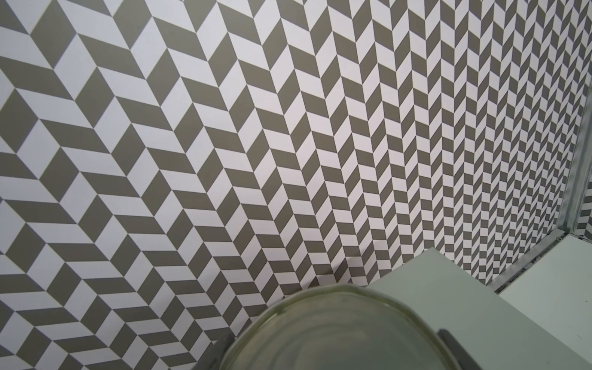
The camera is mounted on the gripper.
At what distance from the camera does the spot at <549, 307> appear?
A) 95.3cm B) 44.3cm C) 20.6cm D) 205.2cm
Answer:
B) 44.3cm
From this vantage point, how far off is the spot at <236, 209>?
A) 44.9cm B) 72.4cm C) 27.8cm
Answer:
C) 27.8cm
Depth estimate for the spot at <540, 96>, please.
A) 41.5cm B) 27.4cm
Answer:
A) 41.5cm
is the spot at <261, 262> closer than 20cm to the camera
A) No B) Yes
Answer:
A) No
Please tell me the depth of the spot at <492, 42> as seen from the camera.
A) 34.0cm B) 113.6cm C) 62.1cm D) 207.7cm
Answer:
A) 34.0cm
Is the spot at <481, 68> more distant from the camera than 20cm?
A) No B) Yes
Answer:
B) Yes
